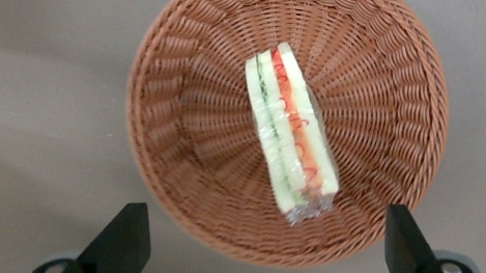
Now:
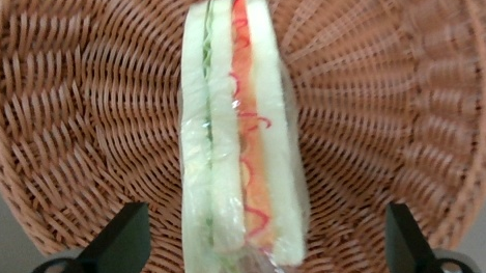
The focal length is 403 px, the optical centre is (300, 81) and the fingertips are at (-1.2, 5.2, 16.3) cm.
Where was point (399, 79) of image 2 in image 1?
[382, 83]
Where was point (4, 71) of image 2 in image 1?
[144, 118]
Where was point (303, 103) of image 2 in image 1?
[323, 108]
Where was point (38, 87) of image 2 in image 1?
[160, 124]
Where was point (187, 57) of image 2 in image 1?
[251, 92]
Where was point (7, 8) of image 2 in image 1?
[142, 81]
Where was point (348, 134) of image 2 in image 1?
[355, 123]
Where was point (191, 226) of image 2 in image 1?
[277, 181]
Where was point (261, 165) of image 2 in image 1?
[307, 144]
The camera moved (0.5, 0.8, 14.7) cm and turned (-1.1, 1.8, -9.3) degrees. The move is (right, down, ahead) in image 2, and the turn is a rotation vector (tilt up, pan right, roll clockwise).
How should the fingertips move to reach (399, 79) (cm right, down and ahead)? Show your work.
Same point in image 1: (382, 83)
Lens distortion: small
Corrected for the turn = (382, 83) rotated by (1.1, -1.8, 9.3) degrees = (368, 87)
Shift in x = 368 − 399 = -31 px
Pixels from centre = 368 − 300 = 68 px
Depth = (focal length × move right − pixels from centre × move ahead) ÷ shift = (403 × 0.5 − 68 × 14.7) ÷ (-31) = (201.5 − 999.6) ÷ (-31) = -798.1 ÷ (-31) = 25.7 cm
Right of the camera = (x − centre x) × depth ÷ focal length = (399 − 300) × 25.7 ÷ 403 = 6.3 cm
Down from the camera = (y − centre y) × depth ÷ focal length = (79 − 81) × 25.7 ÷ 403 = -0.1 cm
From the fingertips = (right, down, depth) − fingertips = (6.3, -0.1, 25.7) − (-1.2, 5.2, 16.3) = (7.5, -5.3, 9.4) cm
Between the fingers? no
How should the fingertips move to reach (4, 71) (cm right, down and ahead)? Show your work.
Same point in image 1: (144, 118)
Lens distortion: small
Corrected for the turn = (144, 118) rotated by (1.1, -1.8, 9.3) degrees = (126, 84)
Shift in x = 126 − 4 = 122 px
Pixels from centre = 126 − 300 = -174 px
Depth = (focal length × move right − pixels from centre × move ahead) ÷ shift = (403 × 0.5 − (-174) × 14.7) ÷ 122 = (201.5 − (-2557.8)) ÷ 122 = 2759.3 ÷ 122 = 22.6 cm
Right of the camera = (x − centre x) × depth ÷ focal length = (4 − 300) × 22.6 ÷ 403 = -16.6 cm
Down from the camera = (y − centre y) × depth ÷ focal length = (71 − 81) × 22.6 ÷ 403 = -0.6 cm
From the fingertips = (right, down, depth) − fingertips = (-16.6, -0.6, 22.6) − (-1.2, 5.2, 16.3) = (-15.4, -5.8, 6.3) cm
Between the fingers? no
